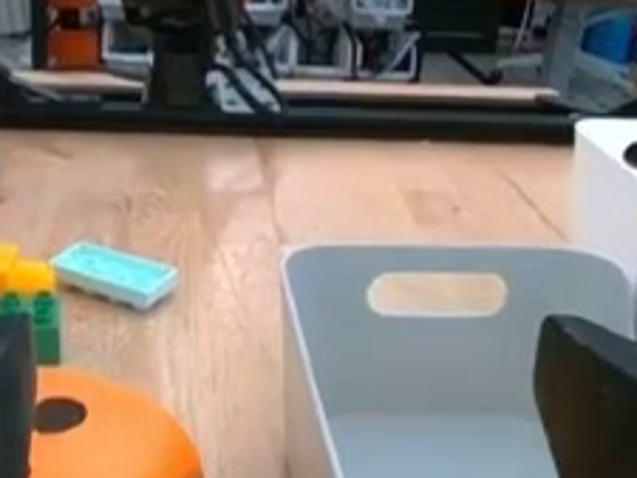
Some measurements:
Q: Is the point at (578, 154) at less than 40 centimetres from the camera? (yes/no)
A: no
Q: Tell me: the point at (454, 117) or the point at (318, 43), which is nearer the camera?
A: the point at (454, 117)
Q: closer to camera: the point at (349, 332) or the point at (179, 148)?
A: the point at (349, 332)
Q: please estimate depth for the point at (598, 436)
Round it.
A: about 10 centimetres
